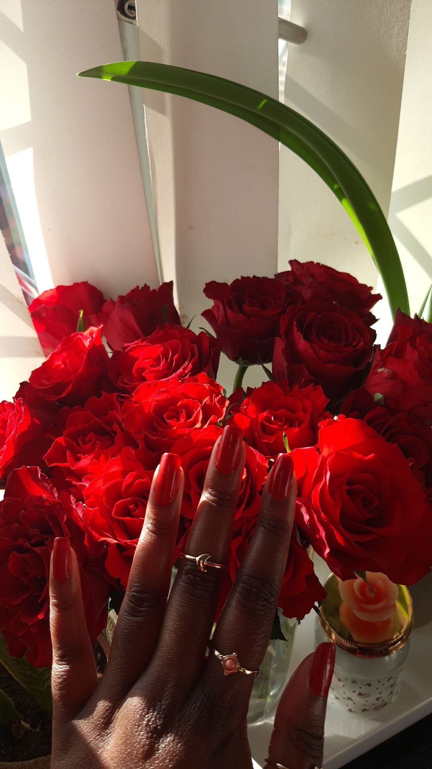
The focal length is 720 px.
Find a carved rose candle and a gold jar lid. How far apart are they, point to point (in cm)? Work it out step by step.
Carved rose candle: at (365, 641), depth ≈ 47.1 cm
Gold jar lid: at (345, 634), depth ≈ 47.5 cm
Offset across the image ≈ 1.3 cm
Depth offset = 47.5 − 47.1 = 0.4 cm
Straight-line distance = √(offset across the image² + depth offset²) = √(1.3² + 0.4²) = 1.4 cm
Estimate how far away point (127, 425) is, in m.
0.394
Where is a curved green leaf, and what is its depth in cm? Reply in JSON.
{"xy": [289, 138], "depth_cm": 50.3}
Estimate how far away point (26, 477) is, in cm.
39.6
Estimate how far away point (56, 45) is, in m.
0.469
